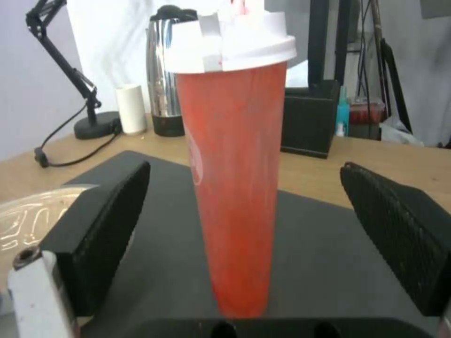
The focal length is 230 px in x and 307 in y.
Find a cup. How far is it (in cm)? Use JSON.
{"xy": [232, 104], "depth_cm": 13.0}
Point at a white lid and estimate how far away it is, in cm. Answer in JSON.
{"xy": [254, 40], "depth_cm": 11.9}
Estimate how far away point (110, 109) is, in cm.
98.5
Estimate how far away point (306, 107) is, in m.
0.430
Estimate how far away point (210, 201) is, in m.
0.164
